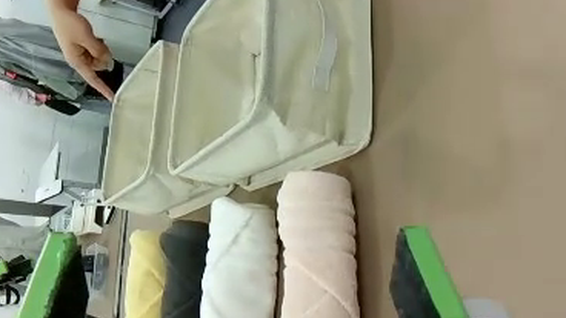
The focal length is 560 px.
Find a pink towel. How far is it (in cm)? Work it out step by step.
Position in the image: (317, 280)
Edges: (282, 283), (358, 284)
Apparent size = sqrt((358 - 282)^2 + (284 - 283)^2) = 76 px
Physical size: about 7.1 cm
Depth = focal length * physical size / apparent size = 560 * 7.1 / 76 = 52.3 cm
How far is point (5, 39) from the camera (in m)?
2.846
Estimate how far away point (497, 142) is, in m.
0.409
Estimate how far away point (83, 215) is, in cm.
246.6
